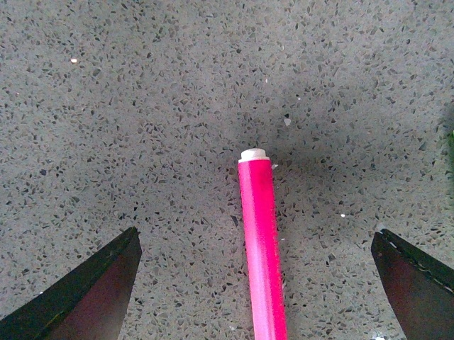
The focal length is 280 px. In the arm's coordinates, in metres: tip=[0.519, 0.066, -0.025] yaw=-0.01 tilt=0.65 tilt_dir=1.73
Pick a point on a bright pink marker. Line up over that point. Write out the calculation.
Bright pink marker: at (261, 248)
Spot straight below the gripper: (251, 230)
Offset right in the picture ≈ 0.004 m
Offset up in the picture ≈ -0.008 m
Picture right, in the arm's axes = (cos(yaw), sin(yaw)) = (cos(-0.01), sin(-0.01)) = (1.000, -0.010)
Picture up, in the arm's axes = (-sin(yaw), cos(yaw)) = (0.010, 1.000)
Move = offset right × picture right + offset up × picture up = 0.004 × (1.000, -0.010) + (-0.008) × (0.010, 1.000) = (0.004, -0.008) m
New position = tip + move = (0.519, 0.066) + (0.004, -0.008) = (0.523, 0.058) m
Length of the move = √(0.004² + (-0.008)²) = 0.009 m
Lined up before moving (within 0.02 m)? 0.009 < 0.02, so yes
